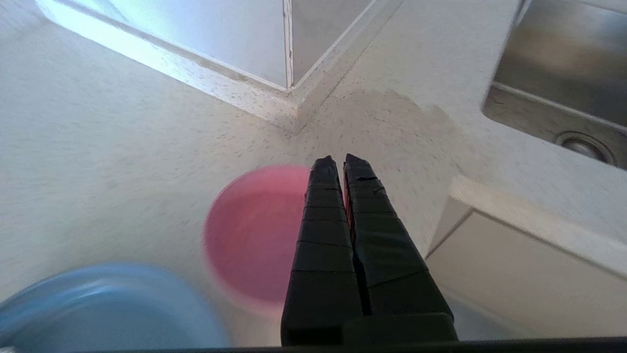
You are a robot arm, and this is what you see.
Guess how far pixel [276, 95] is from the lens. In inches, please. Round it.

13 inches

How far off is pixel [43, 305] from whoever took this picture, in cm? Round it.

24 centimeters

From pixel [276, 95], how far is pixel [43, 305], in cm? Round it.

27 centimeters

